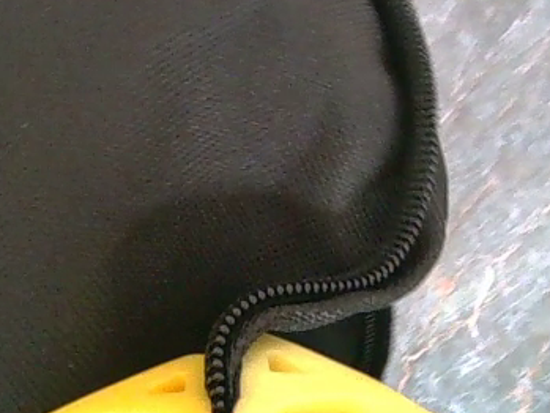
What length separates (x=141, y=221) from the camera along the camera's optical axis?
4.46 inches

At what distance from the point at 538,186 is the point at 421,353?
0.125 metres

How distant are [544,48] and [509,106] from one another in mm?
48

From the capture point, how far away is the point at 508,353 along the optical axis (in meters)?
0.377

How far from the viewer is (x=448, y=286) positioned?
36.0 centimetres

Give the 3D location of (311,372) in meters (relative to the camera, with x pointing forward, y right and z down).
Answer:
(0.083, 0.004, 0.021)

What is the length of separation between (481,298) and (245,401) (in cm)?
31.9

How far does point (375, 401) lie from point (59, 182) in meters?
0.072

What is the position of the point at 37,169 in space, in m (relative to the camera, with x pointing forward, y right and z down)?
(0.117, -0.046, -0.007)

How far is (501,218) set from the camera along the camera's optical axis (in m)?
0.375

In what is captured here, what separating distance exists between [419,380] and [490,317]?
0.058 m

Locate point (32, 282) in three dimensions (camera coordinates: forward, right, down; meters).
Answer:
(0.115, -0.046, 0.014)

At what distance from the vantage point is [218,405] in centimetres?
7.5

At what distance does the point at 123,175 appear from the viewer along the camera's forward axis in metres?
0.115

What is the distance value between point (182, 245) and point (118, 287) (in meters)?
0.014

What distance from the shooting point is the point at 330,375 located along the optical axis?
0.082 meters

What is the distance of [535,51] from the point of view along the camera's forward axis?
38.6 centimetres

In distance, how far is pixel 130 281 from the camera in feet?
0.368
